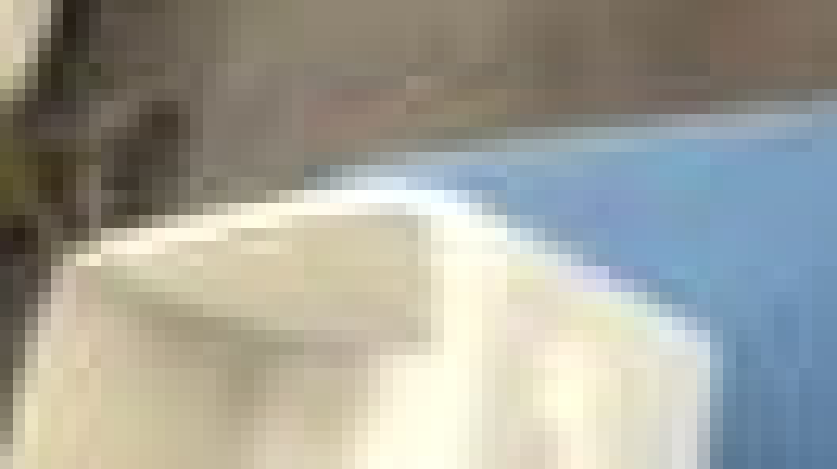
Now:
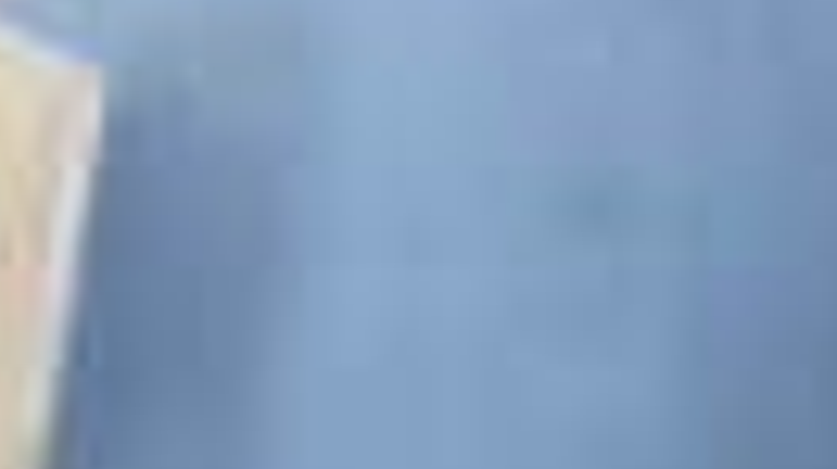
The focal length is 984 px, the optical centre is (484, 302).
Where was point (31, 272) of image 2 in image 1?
out of view
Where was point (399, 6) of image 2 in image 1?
out of view
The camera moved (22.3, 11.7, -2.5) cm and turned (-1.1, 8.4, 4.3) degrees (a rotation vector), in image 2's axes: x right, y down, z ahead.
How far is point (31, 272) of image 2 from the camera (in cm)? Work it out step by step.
In image 1: out of view, so can't triangulate
Estimated depth ≈ 42.5 cm
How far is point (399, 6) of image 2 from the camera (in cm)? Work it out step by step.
In image 1: out of view, so can't triangulate
Estimated depth ≈ 36.7 cm
